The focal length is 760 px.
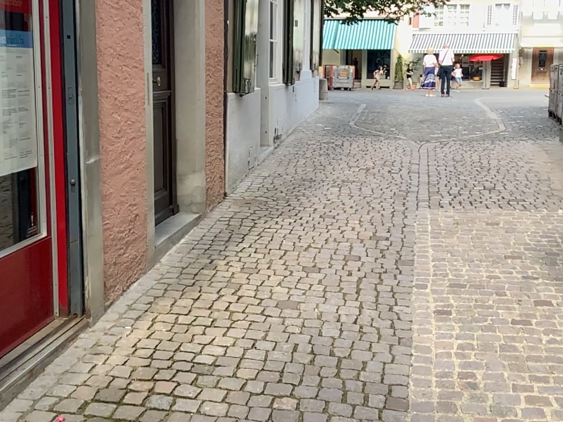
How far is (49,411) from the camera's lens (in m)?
2.83

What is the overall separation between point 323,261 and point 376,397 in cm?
166

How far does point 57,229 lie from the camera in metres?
3.52

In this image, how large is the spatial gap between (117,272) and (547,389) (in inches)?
85.0

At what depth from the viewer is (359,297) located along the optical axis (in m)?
4.04

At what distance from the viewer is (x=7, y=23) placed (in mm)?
3054

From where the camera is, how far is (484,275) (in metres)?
4.35

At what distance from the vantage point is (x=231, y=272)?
4.39 meters

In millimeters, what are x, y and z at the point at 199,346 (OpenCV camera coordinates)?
(-364, 605, 3420)

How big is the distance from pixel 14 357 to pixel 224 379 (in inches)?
34.3

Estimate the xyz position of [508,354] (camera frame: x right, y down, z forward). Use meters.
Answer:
(1.00, 0.63, 3.35)

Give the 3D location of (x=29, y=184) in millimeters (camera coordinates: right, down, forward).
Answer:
(-1165, -127, 3522)

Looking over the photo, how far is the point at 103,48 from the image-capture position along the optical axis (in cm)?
366

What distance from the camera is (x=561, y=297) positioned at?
3995 mm

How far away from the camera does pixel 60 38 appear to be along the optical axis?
336 cm
